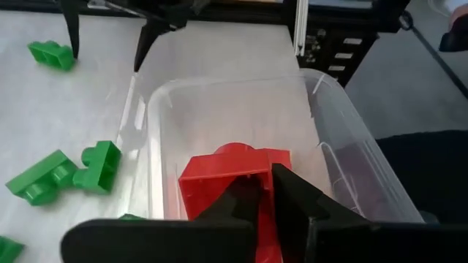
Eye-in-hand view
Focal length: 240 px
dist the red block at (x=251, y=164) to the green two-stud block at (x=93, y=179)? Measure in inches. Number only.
10.5
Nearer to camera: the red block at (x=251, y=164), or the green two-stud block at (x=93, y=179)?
red block
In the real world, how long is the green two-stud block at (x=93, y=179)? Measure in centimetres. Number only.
6.6
